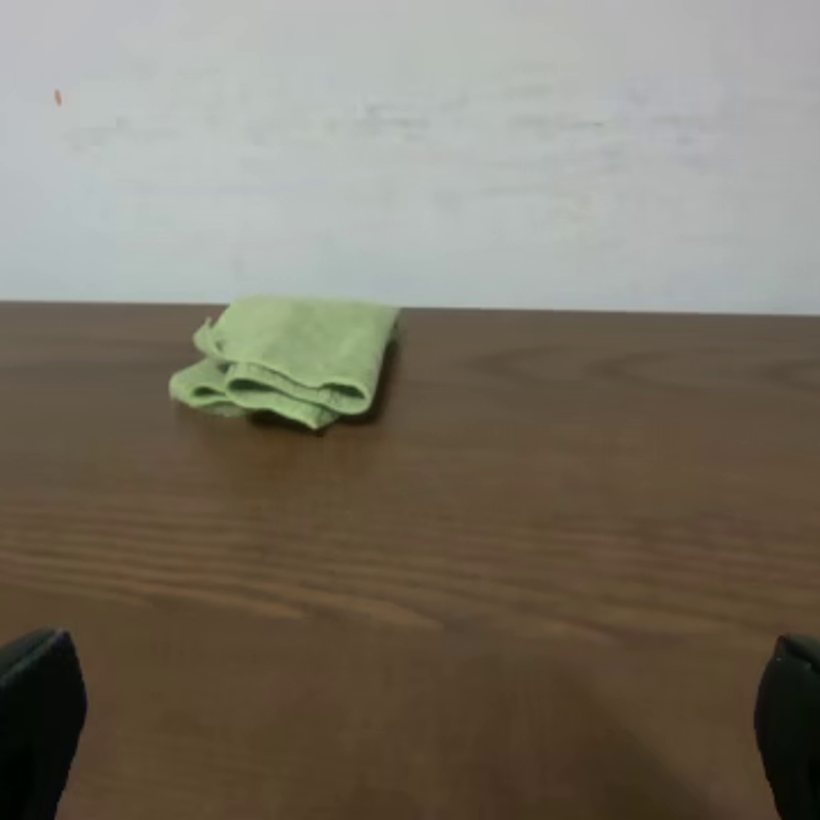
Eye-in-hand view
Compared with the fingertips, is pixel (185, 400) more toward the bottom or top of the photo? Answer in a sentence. Pixel (185, 400) is closer to the top edge than the fingertips.
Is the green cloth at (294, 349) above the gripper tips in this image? Yes.
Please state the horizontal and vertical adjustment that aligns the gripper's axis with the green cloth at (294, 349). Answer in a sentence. Go 7.7 cm left and 10.4 cm down.
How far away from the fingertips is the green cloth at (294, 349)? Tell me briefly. Something like 40.2 cm.
